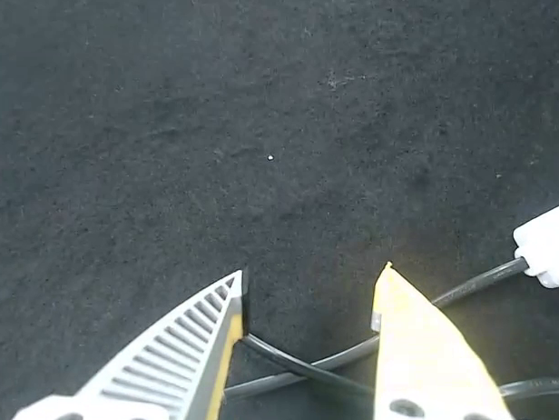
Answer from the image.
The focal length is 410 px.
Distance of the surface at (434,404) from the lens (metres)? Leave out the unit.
0.075
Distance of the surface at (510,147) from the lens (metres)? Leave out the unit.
0.194
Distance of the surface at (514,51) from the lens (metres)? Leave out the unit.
0.210
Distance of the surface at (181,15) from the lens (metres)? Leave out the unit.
0.209
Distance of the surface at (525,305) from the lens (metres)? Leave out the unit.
0.173
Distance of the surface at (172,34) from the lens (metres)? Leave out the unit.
0.206
